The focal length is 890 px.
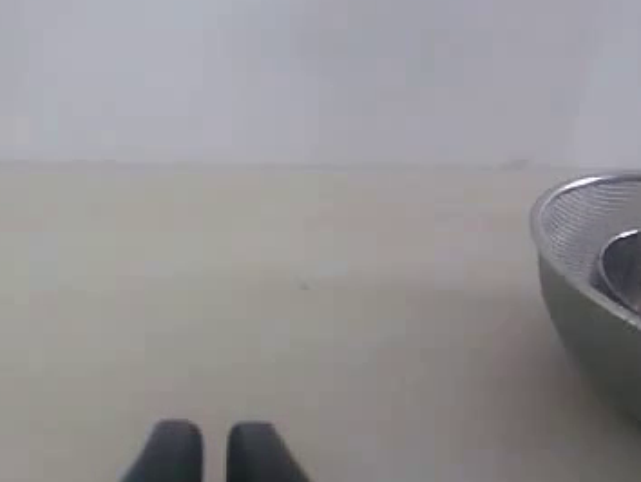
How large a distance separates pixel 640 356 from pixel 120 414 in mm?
239

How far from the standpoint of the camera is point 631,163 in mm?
809

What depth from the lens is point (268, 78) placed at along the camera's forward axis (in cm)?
67.7

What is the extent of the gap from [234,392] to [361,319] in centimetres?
10.7

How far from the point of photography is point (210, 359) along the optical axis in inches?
18.24

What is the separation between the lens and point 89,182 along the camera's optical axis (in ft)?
2.111

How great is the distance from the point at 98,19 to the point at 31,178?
0.124 m

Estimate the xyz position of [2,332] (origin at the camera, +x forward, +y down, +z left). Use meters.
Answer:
(0.459, 0.048, 0.169)

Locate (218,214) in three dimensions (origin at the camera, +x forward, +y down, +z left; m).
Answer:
(0.623, -0.019, 0.072)

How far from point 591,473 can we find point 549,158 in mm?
406

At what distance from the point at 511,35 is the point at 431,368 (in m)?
0.335

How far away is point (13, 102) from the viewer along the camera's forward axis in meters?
0.631

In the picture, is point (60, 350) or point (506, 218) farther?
point (506, 218)

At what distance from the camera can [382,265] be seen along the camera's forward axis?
585 mm

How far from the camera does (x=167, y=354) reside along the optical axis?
18.22 inches

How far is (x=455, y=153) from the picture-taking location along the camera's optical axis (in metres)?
0.756

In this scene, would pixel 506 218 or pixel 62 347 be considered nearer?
pixel 62 347

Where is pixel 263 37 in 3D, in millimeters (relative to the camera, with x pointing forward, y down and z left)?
(660, -149, 42)

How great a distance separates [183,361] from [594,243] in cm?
24.1

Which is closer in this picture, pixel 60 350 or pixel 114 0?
pixel 60 350

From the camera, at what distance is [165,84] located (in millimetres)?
656
